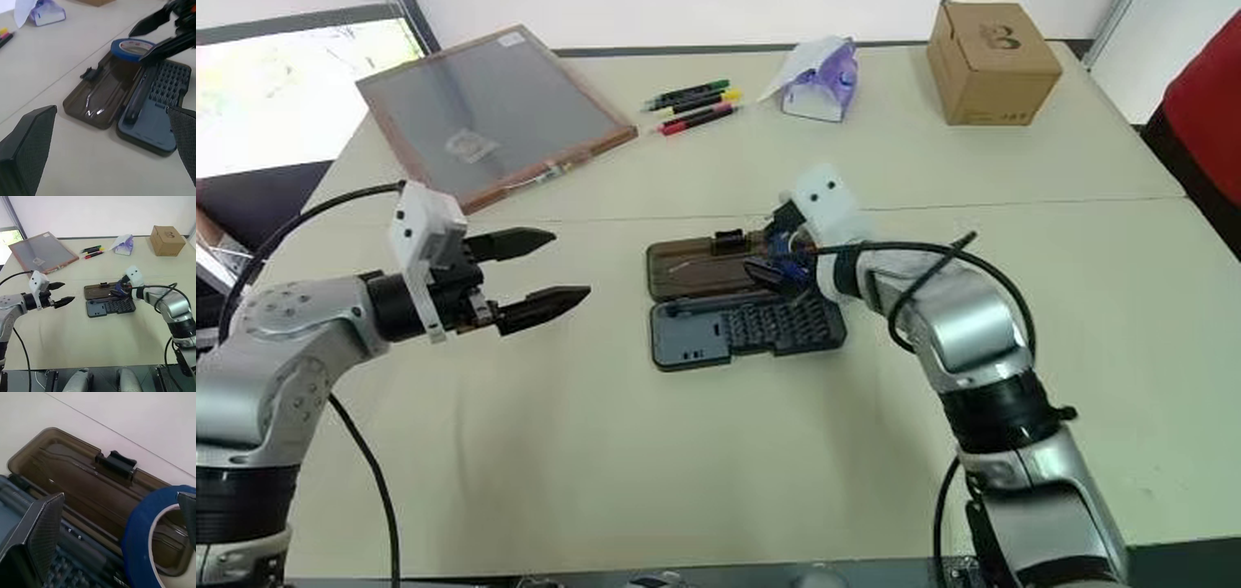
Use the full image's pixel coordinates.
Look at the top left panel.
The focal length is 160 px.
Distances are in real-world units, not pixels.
Distance (pixel (x=182, y=146), pixel (x=152, y=134))	4.8 in
Distance (pixel (x=130, y=143), pixel (x=170, y=89))	4.5 in
pixel (x=170, y=89) range from camera	10.1 in
pixel (x=130, y=143) depth	8.2 in
pixel (x=152, y=134) depth (from camera)	8.0 in
pixel (x=182, y=146) depth from viewpoint	3.3 in
pixel (x=95, y=144) vs pixel (x=124, y=28) farther	pixel (x=124, y=28)
